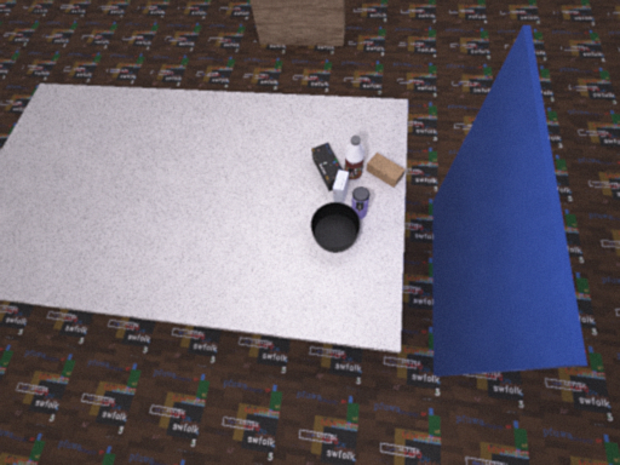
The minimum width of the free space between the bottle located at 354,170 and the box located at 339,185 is 40 millimetres.
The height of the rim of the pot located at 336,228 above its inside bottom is 72 millimetres.
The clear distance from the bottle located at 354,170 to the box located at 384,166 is 17 millimetres.
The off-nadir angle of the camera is 24 degrees.
